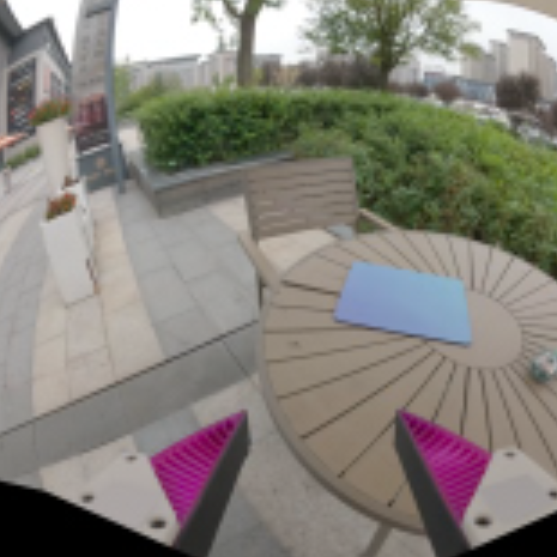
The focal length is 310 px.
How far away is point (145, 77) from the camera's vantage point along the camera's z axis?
4.22 meters

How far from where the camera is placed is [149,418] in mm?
1246

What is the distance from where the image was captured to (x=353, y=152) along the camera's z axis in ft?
8.38

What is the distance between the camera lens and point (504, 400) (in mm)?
373

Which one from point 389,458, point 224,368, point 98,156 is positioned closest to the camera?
point 389,458

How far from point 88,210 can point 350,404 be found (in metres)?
3.06

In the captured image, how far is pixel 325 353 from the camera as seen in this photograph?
49.8 cm

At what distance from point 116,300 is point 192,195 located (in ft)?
5.06

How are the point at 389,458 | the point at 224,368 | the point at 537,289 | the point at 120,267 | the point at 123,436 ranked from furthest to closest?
1. the point at 120,267
2. the point at 224,368
3. the point at 123,436
4. the point at 537,289
5. the point at 389,458

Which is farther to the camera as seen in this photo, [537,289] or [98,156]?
[98,156]

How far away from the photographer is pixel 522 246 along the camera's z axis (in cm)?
149.6

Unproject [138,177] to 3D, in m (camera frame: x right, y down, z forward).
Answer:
(-1.872, -1.320, 3.687)

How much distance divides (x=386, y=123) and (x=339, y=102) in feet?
3.17

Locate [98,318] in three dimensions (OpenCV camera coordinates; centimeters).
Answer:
(-118.1, 23.2, 178.8)

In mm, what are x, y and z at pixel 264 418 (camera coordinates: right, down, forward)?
(-77, 602, 1271)

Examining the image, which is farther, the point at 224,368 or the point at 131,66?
the point at 131,66

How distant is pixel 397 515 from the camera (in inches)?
10.46

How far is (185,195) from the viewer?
3.07 meters

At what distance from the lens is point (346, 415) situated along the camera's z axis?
397mm

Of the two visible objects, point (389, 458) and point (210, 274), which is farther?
point (210, 274)

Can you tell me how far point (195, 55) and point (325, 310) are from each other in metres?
5.80

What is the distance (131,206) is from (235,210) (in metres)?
1.44

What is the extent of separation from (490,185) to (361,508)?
2217 mm
